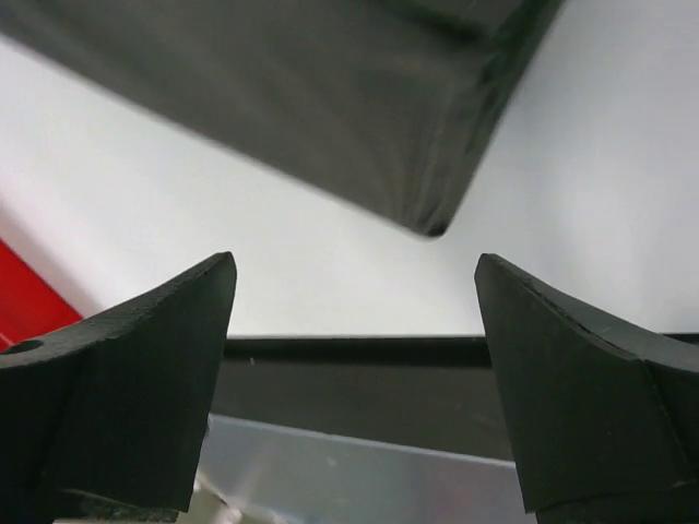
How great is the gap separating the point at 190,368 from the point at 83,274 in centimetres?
38.2

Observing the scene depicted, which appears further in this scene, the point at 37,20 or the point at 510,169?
the point at 37,20

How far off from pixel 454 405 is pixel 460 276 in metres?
0.119

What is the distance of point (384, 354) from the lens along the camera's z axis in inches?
11.94

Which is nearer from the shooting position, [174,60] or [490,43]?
[490,43]

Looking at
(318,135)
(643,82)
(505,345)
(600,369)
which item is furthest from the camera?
(318,135)

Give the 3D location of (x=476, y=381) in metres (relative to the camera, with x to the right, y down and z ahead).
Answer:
(0.087, 0.084, 0.282)

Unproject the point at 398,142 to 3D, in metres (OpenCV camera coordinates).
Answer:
(0.025, -0.056, 0.204)

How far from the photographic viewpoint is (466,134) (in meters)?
0.190

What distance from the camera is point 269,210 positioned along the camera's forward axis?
0.867 ft

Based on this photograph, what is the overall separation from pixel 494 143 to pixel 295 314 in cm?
18.5

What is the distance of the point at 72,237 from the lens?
379mm

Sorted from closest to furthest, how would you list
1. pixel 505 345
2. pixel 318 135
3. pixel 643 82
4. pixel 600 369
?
pixel 600 369
pixel 505 345
pixel 643 82
pixel 318 135

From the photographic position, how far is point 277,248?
0.280 meters

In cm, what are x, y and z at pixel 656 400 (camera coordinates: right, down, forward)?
(4.6, 2.1, 6.1)

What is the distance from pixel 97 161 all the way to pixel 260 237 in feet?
0.453

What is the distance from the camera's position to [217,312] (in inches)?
4.53

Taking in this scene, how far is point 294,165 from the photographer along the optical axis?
23.8 centimetres

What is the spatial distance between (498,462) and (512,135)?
0.256 m

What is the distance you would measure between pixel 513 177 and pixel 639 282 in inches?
3.17

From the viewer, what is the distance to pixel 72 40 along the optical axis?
0.250 meters

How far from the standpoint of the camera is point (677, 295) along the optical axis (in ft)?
0.640

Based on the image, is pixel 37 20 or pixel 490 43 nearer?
pixel 490 43
